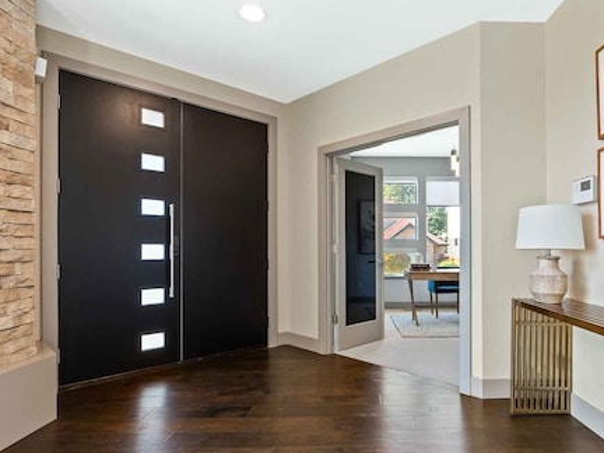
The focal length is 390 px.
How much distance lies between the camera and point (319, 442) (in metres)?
2.11

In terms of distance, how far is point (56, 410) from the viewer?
2.73m

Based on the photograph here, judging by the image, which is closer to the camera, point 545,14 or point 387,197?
point 545,14

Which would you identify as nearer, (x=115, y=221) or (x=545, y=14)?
(x=545, y=14)

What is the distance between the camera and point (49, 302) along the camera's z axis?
3.13 m

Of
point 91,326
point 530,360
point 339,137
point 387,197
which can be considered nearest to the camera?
point 530,360

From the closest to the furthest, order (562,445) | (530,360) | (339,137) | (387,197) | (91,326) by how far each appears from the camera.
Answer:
(562,445)
(530,360)
(91,326)
(339,137)
(387,197)

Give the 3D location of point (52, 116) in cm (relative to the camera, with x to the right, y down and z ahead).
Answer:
(-181, -80, 324)

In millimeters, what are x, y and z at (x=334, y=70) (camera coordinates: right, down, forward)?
(336, -1452, 3745)

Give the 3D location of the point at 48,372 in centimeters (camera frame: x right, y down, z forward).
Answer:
(-156, 92, 264)

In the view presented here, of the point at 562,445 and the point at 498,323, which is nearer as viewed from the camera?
the point at 562,445

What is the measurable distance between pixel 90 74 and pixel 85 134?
0.48 meters

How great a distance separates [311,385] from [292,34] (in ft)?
9.00

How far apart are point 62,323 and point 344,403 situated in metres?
2.23

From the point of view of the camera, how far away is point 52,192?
126 inches

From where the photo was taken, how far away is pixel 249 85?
417 cm

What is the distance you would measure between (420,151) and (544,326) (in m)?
4.87

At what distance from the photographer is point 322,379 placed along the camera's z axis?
3174 mm

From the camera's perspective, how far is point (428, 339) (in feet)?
14.7

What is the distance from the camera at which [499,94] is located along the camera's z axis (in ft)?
8.82

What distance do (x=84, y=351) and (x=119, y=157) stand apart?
159 centimetres

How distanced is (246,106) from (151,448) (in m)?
3.24

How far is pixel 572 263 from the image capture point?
2.33 metres
